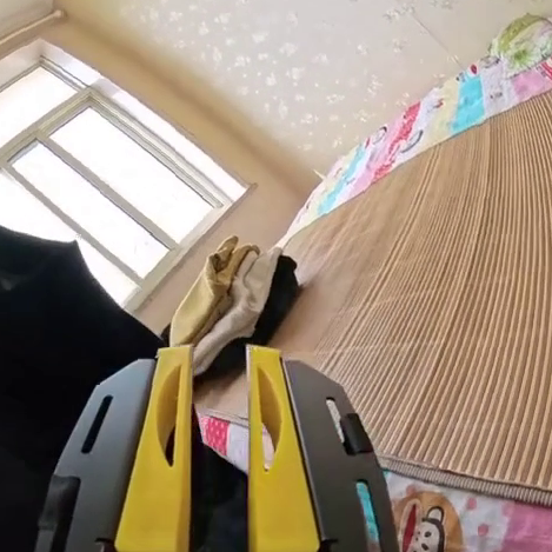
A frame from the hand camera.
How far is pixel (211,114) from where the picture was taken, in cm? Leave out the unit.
237
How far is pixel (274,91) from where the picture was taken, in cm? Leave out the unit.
204
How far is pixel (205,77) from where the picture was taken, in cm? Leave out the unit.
217
